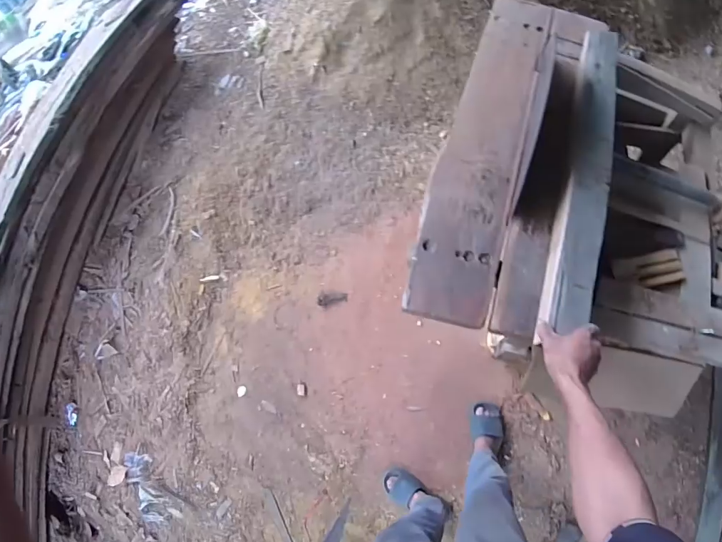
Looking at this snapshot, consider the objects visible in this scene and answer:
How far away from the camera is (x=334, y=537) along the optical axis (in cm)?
118.2

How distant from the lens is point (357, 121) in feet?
5.75

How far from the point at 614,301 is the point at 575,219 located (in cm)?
18.8

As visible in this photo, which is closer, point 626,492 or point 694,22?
point 626,492

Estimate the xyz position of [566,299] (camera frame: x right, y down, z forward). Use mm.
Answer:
(326, 43, 644)

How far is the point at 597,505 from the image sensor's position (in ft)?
1.20

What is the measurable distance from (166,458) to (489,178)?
1.47 metres

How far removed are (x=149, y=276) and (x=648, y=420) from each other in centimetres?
200.6

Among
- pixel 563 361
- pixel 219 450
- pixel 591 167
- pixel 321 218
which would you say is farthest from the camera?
pixel 321 218

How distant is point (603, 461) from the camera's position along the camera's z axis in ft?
1.31

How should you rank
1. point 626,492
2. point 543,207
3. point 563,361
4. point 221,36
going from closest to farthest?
point 626,492 → point 563,361 → point 543,207 → point 221,36

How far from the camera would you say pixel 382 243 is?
1564 mm

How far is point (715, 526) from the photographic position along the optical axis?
102.0cm

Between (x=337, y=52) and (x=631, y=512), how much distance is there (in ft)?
5.88

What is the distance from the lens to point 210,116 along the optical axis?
1901 millimetres

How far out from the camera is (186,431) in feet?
4.85

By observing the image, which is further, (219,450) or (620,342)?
(219,450)

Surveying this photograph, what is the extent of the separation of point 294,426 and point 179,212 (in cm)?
98.8

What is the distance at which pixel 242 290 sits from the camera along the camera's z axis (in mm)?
1624

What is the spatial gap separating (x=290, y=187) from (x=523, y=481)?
1.41 metres

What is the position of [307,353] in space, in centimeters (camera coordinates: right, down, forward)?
(-18.8, 27.5, 147.3)

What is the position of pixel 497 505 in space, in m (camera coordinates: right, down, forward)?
(0.249, 0.456, 0.735)

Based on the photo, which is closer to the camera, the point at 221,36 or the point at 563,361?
the point at 563,361
